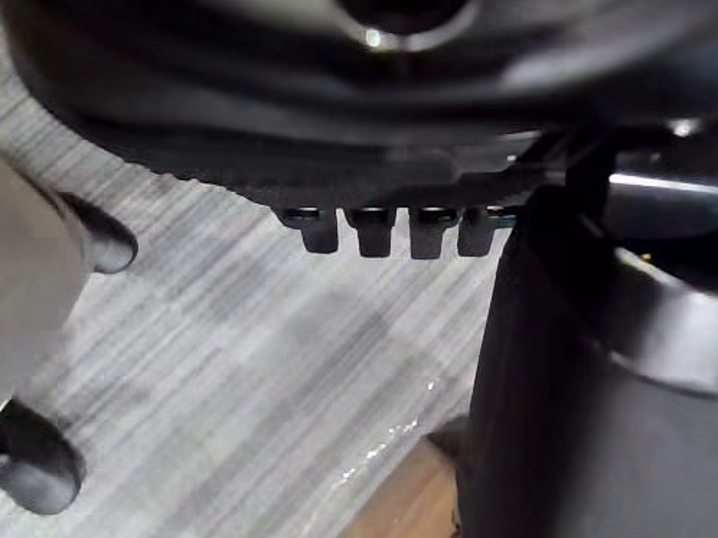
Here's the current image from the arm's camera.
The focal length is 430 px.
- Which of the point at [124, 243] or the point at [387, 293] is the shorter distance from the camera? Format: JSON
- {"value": "point at [124, 243]"}
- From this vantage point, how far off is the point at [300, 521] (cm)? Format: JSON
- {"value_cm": 68.8}
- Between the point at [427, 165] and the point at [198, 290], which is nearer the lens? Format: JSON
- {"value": "point at [427, 165]"}
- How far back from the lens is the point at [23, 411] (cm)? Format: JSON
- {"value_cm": 55.9}
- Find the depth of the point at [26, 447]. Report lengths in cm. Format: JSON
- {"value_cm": 54.4}
